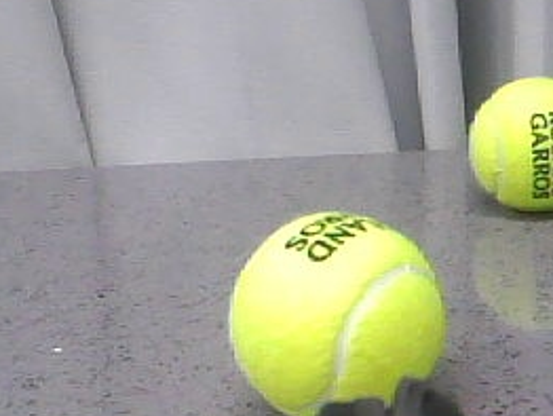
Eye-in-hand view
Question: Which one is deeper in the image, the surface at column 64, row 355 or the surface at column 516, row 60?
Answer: surface at column 516, row 60

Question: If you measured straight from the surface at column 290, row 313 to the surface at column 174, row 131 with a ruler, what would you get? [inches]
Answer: 15.1

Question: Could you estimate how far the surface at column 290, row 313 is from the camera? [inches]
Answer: 12.0

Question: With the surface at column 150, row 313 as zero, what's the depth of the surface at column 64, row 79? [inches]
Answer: 8.9

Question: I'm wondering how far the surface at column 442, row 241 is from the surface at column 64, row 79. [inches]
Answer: 11.5

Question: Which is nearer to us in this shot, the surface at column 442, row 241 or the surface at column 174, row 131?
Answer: surface at column 442, row 241

